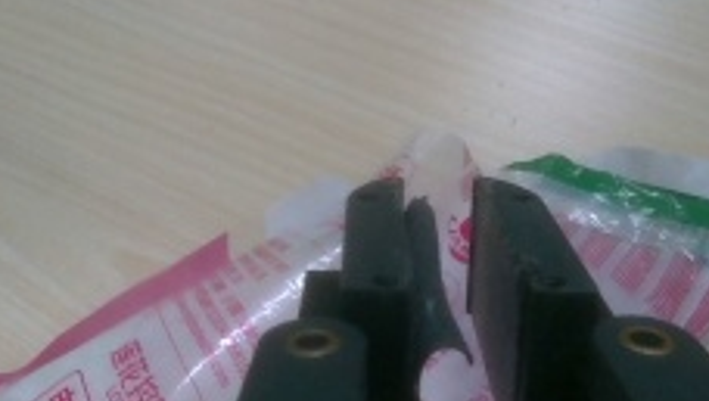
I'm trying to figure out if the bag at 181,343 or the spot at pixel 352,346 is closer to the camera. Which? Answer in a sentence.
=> The bag at 181,343 and the spot at pixel 352,346 differ in depth, and the closer of them is the spot at pixel 352,346.
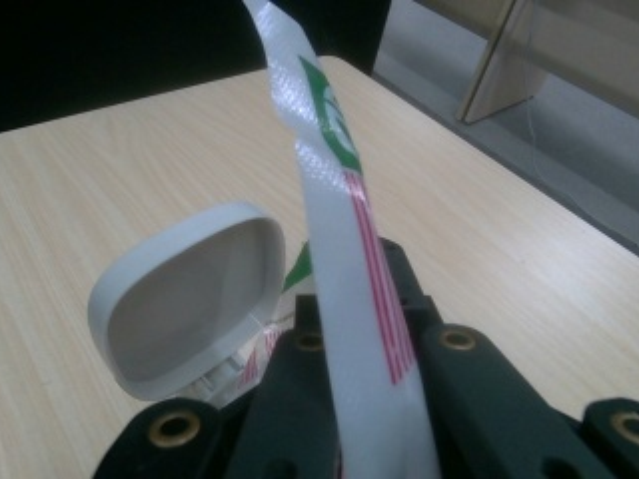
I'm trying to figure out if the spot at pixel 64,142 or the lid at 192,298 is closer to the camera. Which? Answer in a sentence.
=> The spot at pixel 64,142 and the lid at 192,298 differ in depth, and the closer of them is the lid at 192,298.
